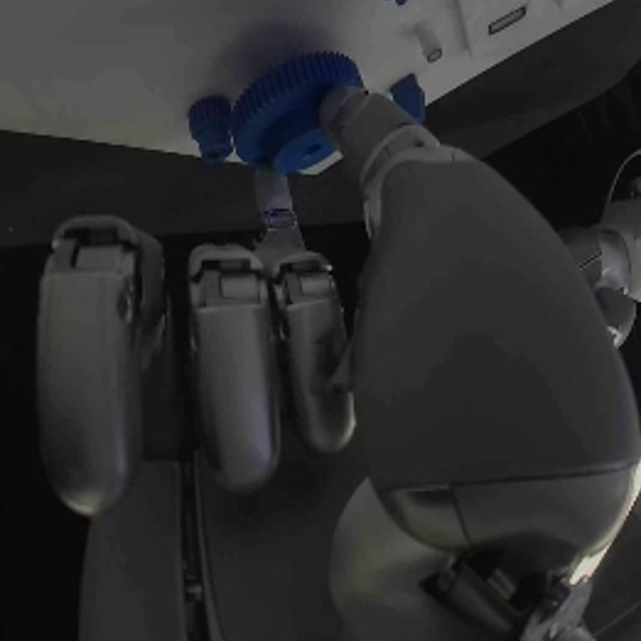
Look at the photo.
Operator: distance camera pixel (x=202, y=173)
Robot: about 21.2 cm
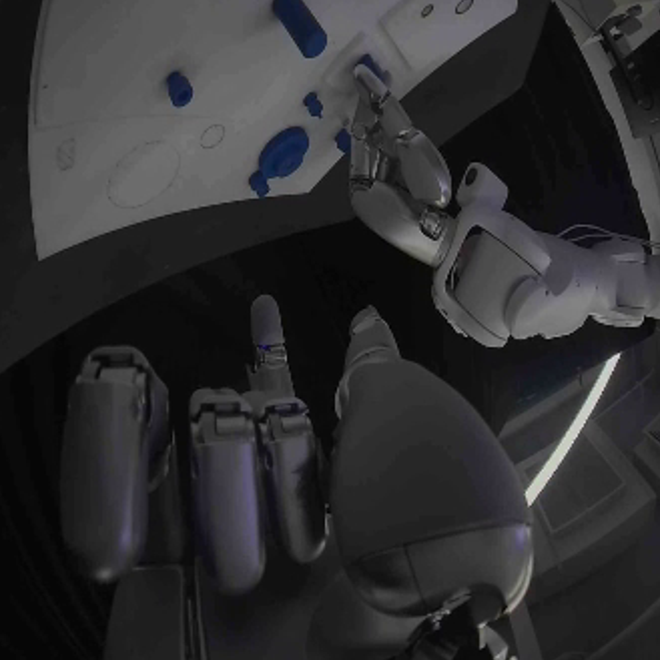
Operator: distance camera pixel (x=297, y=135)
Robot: about 26.1 cm
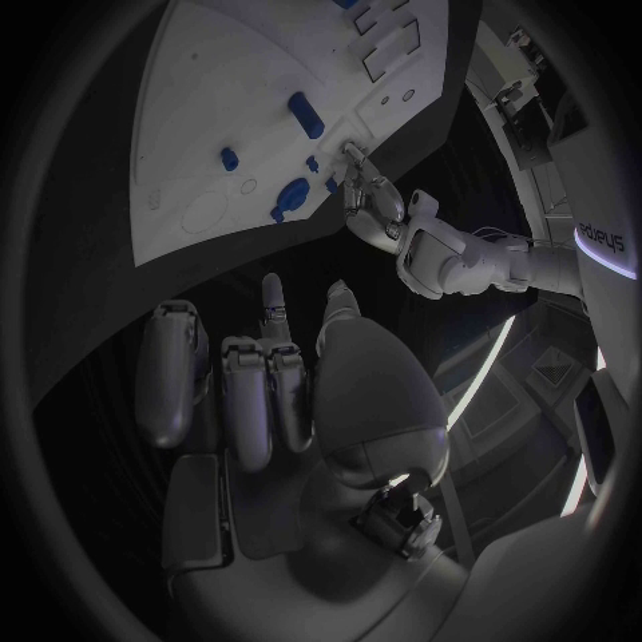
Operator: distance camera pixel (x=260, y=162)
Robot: about 16.1 cm
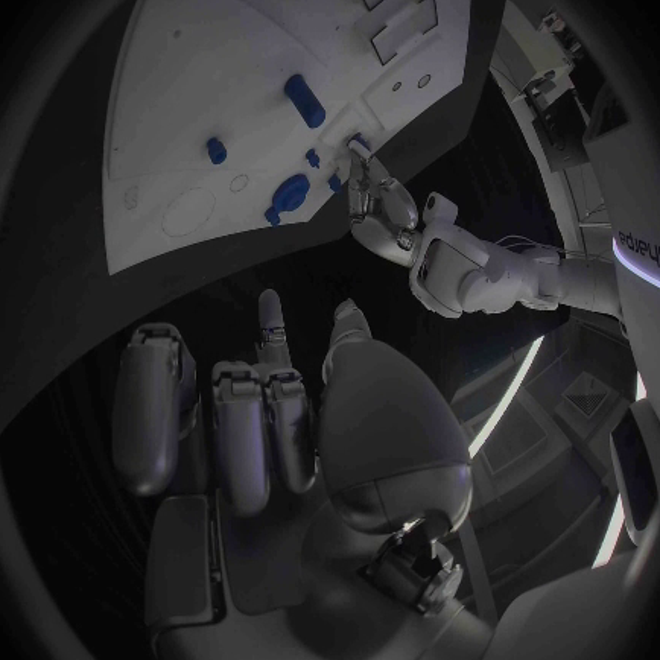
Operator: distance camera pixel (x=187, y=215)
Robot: about 17.4 cm
